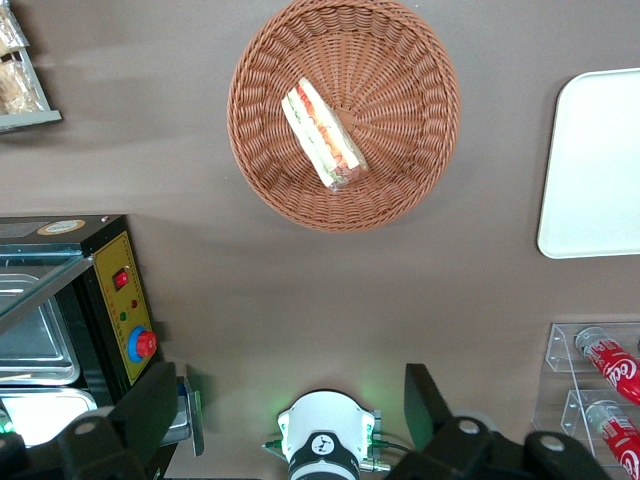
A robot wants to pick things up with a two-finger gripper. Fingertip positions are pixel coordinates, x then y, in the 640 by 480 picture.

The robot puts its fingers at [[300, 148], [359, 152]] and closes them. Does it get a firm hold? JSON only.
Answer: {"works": false, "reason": "slips"}

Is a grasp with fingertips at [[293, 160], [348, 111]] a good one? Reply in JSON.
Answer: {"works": true}

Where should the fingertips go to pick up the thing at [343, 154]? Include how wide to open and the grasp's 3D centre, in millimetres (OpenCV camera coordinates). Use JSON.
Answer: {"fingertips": [[306, 167], [354, 132]], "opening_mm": 71, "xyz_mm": [9, -113, 464]}

